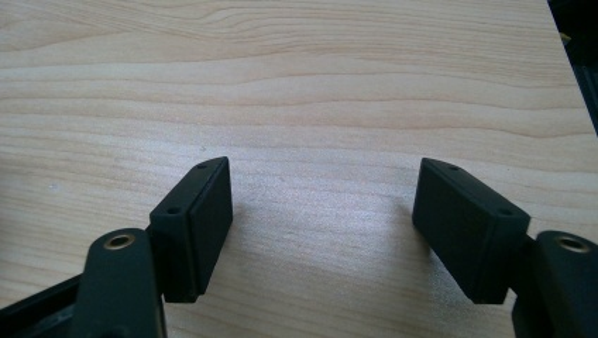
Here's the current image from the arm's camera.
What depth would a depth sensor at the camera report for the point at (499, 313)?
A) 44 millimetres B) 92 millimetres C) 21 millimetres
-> B) 92 millimetres
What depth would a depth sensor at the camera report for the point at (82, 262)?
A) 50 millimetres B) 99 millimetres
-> B) 99 millimetres
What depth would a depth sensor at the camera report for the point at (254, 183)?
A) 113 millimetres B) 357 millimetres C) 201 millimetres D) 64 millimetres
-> A) 113 millimetres
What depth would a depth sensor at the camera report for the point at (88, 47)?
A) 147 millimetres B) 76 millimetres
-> A) 147 millimetres
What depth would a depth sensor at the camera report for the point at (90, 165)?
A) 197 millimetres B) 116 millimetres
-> B) 116 millimetres
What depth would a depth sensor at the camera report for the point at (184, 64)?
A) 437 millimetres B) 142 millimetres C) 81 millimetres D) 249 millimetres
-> B) 142 millimetres
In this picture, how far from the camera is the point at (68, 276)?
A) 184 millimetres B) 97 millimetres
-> B) 97 millimetres
